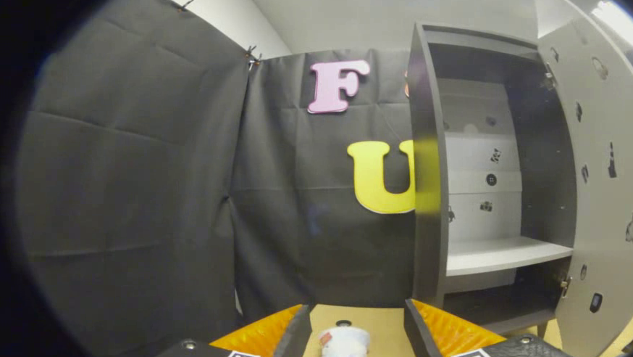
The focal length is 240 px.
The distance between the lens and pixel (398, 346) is 485 millimeters.
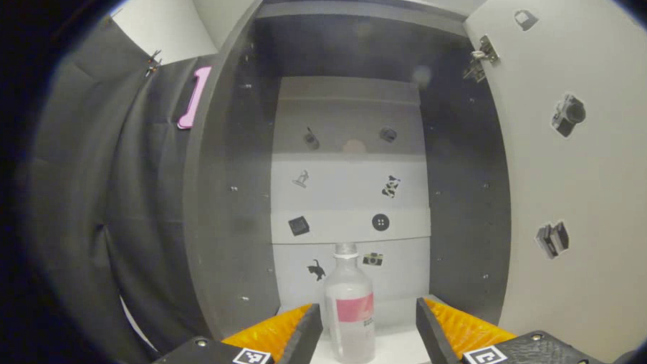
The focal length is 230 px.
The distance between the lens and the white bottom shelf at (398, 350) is 244 millimeters.
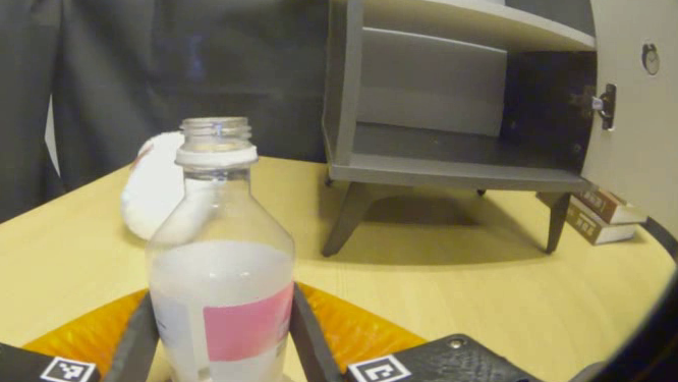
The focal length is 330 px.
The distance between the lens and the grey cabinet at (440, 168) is 342 millimeters.
